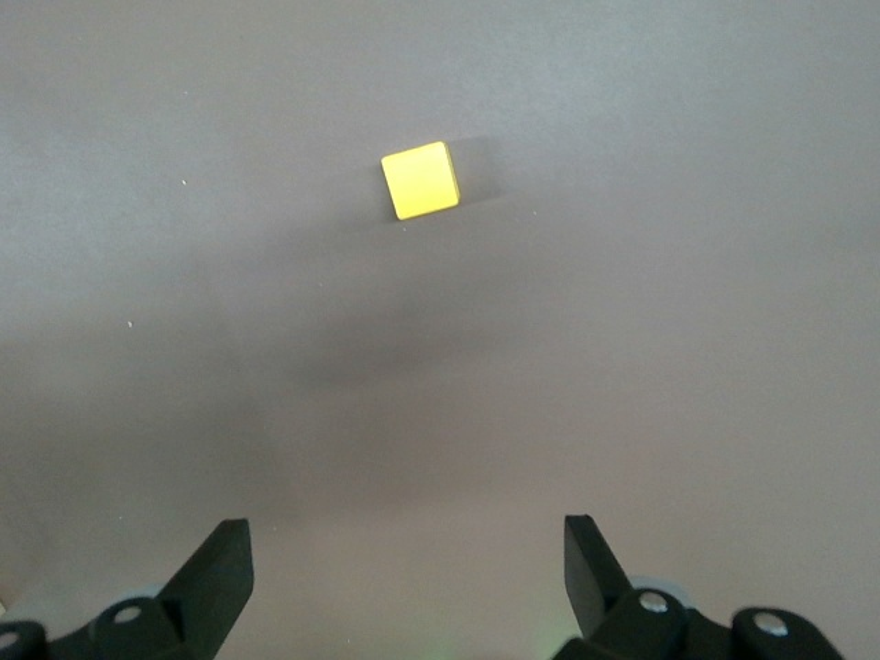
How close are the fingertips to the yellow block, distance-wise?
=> 31.0 cm
